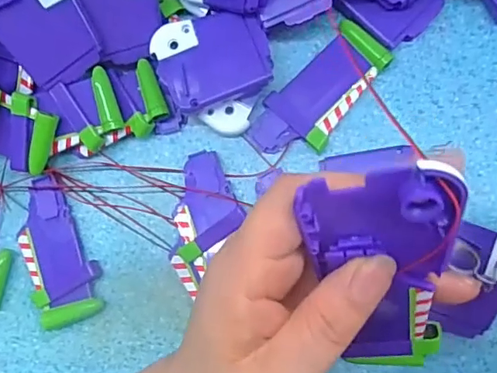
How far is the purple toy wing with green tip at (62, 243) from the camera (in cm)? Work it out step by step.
Edges: (33, 180), (82, 321)
Physical size ≈ 9.1 cm
Size in the image = √((82 − 33)² + (321 − 180)²) = 149 px
Focal length ≈ 490 px
Distance = focal length × physical size ÷ size in the image = 490 × 9.1 ÷ 149 = 29.9 cm
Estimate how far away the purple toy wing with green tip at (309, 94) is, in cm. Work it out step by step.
Edges: (362, 27), (266, 154)
Physical size ≈ 9.3 cm
Size in the image = √((362 − 266)² + (154 − 27)²) = 159 px
Distance = focal length × physical size ÷ size in the image = 490 × 9.3 ÷ 159 = 28.7 cm
